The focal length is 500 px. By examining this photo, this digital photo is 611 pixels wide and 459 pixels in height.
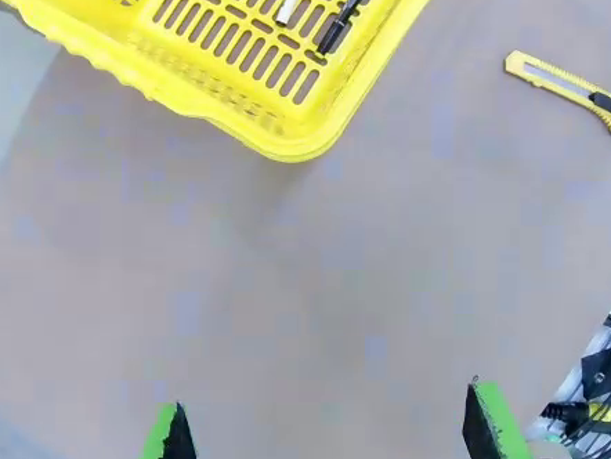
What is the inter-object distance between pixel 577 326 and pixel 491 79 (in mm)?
250

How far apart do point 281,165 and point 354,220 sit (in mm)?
80

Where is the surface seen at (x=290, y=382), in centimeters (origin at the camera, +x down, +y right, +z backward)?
(14.1, -1.3, -44.8)

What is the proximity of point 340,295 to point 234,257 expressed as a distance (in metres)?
0.10

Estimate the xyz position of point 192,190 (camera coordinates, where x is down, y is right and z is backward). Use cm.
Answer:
(-3.5, -10.0, -43.6)

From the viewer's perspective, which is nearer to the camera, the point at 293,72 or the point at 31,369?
the point at 293,72

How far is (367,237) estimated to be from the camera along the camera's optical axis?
1.425 ft

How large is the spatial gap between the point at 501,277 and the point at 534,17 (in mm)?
248

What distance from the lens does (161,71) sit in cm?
24.7

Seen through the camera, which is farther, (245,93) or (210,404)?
(210,404)

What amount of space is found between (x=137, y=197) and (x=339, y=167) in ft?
0.60

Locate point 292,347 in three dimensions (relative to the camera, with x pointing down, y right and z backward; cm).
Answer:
(10.7, -1.2, -44.5)

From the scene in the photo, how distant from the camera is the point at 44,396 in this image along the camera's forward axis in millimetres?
461

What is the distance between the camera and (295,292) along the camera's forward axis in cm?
44.1

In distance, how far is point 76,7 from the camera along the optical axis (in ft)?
1.07

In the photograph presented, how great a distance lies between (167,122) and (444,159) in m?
0.25

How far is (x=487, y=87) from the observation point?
0.42m

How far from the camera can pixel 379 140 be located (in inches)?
16.79

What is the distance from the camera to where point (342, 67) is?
0.41 meters

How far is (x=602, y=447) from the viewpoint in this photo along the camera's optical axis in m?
0.56

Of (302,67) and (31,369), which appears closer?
(302,67)
